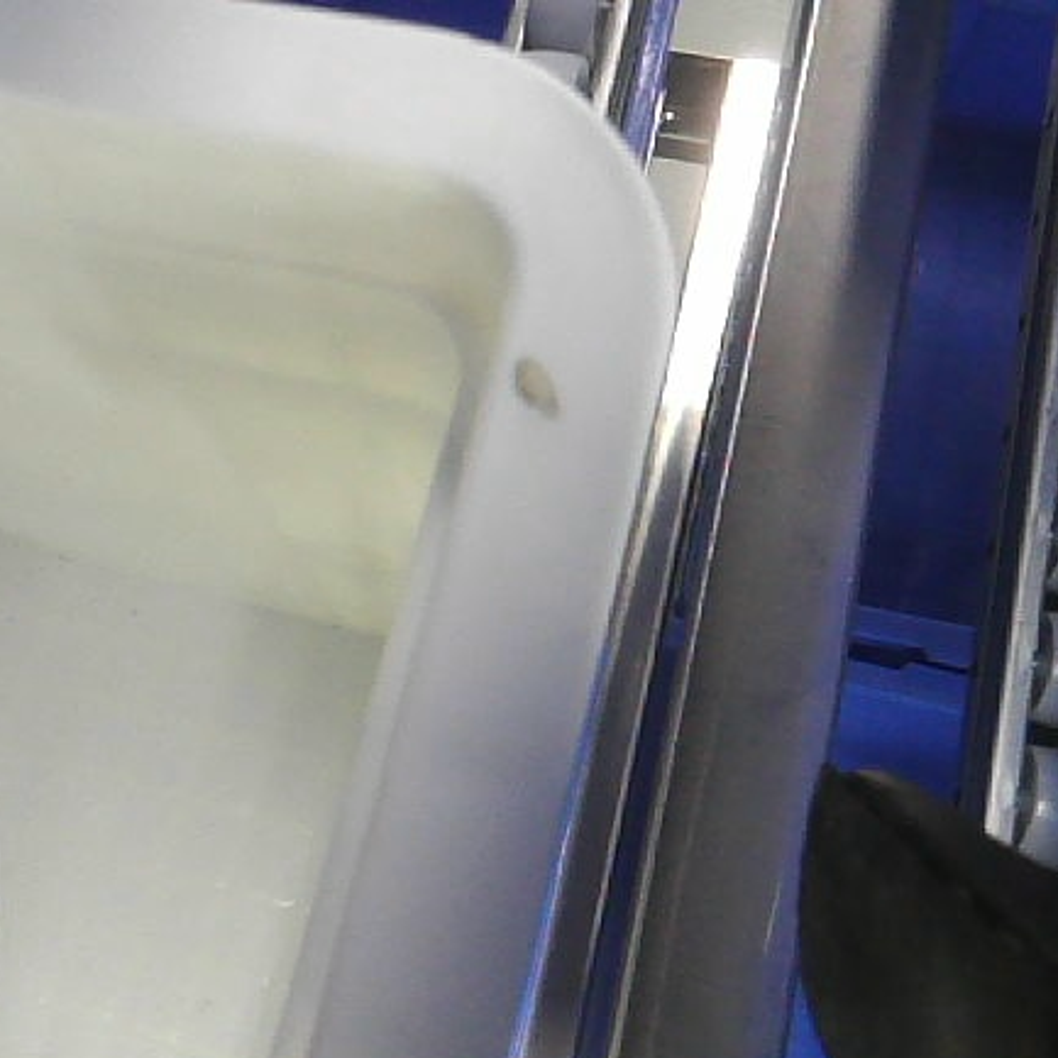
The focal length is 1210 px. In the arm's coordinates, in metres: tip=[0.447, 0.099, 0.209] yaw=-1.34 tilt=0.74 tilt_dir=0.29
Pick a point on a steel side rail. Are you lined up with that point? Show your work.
Steel side rail: pixel (729, 614)
Spot straight below the gripper: (409, 849)
Error right in the picture ≈ 0.070 m
Error up in the picture ≈ 0.074 m
Picture right, in the arm's axes = (cos(yaw), sin(yaw)) = (cos(-1.34), sin(-1.34)) = (0.229, -0.973)
Picture up, in the arm's axes = (-sin(yaw), cos(yaw)) = (0.973, 0.229)
Move = error right · picture right + error up · picture up = 0.070 · (0.229, -0.973) + 0.074 · (0.973, 0.229) = (0.088, -0.051) m
Target = tip + move = (0.447, 0.099) + (0.088, -0.051) = (0.535, 0.048) m
Length of the move = √(0.088² + (-0.051)²) = 0.102 m
Lined up (within 0.02 m)? 0.102 ≥ 0.02, so no
